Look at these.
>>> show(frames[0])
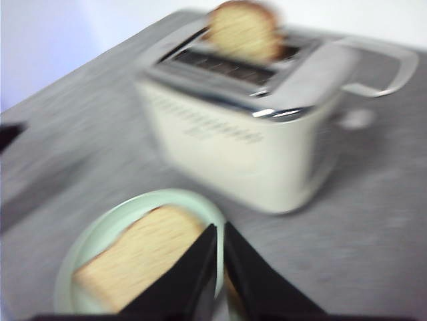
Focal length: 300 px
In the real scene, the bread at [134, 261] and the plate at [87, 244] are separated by 83 millimetres, point to point.
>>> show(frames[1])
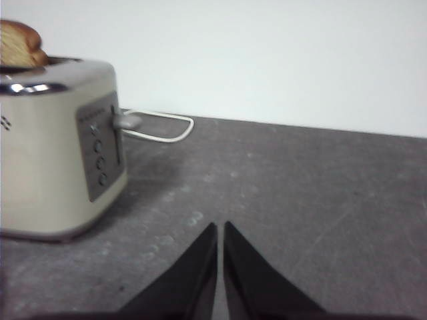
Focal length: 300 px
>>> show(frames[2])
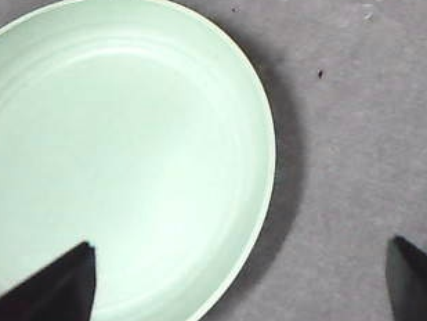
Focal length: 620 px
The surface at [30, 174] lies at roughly 348 millimetres from the camera.
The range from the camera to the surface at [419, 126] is 316 millimetres.
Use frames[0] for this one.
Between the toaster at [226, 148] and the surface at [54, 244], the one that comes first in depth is the toaster at [226, 148].
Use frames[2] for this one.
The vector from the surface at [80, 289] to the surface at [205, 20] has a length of 240 millimetres.
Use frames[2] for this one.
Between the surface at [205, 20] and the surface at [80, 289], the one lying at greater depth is the surface at [205, 20].
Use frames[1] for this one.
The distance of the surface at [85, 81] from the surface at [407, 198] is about 471 millimetres.
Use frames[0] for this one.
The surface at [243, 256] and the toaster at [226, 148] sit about 257 millimetres from each other.
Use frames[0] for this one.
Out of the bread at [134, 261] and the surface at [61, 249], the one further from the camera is the surface at [61, 249].
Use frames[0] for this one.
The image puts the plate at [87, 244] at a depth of 405 millimetres.
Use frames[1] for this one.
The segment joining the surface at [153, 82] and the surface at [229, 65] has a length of 192 millimetres.
